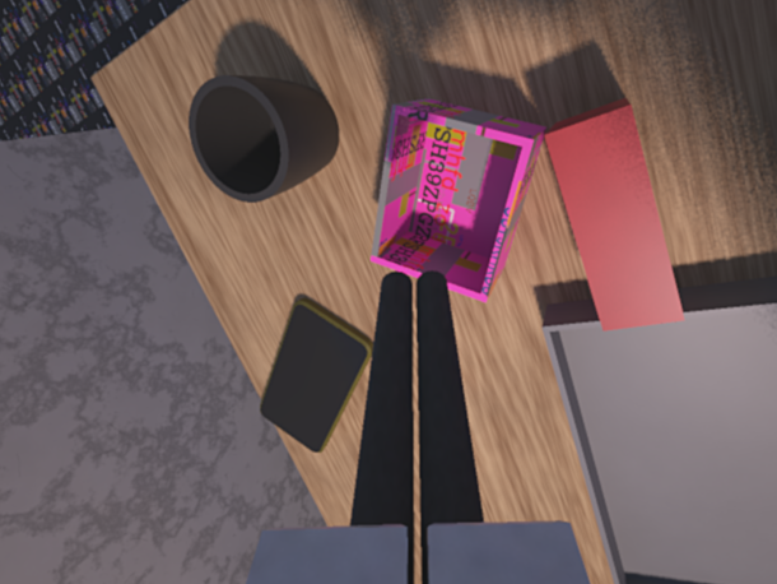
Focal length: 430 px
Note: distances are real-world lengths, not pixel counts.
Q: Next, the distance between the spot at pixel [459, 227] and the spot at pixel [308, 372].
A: about 181mm
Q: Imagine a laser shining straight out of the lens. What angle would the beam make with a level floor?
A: about 52°
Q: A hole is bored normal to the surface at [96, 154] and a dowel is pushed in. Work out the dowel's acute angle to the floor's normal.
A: about 90°
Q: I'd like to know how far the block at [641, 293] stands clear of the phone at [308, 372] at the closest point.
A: about 164mm
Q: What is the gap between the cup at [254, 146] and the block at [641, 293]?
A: about 122mm
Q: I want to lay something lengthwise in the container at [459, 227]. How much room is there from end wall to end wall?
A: about 75mm
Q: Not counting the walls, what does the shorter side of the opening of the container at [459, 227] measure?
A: about 58mm
